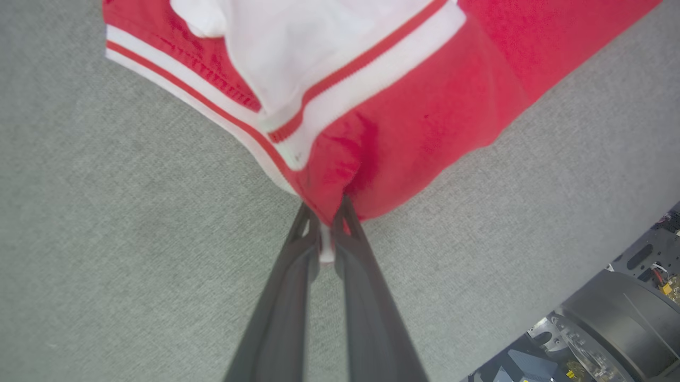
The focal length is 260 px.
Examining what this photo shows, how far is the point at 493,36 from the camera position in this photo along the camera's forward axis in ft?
0.414

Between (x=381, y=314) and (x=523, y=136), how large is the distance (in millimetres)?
139

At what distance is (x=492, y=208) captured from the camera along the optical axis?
0.153 meters

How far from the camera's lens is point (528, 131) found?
14.4cm

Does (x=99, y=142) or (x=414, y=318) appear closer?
(x=99, y=142)

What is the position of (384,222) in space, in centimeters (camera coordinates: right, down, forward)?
(2.6, 2.4, 14.8)

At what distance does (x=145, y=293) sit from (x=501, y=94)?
0.755ft

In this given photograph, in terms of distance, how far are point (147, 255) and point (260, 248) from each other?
0.213ft

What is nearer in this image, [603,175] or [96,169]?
[96,169]

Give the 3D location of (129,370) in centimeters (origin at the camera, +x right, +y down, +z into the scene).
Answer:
(-13.6, 12.4, 15.7)

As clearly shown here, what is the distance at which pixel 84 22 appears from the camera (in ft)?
0.409

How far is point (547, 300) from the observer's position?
172mm

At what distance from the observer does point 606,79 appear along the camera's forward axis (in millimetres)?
142

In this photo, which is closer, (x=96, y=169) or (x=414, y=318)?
(x=96, y=169)

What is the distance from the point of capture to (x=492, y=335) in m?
0.176

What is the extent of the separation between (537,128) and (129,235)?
0.785 feet

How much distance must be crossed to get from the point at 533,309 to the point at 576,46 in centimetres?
16.8

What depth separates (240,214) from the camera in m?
0.142

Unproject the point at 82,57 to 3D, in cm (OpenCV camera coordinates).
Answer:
(-13.5, -6.5, 12.7)

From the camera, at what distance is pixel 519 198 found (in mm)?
153

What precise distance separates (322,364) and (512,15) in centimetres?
22.9
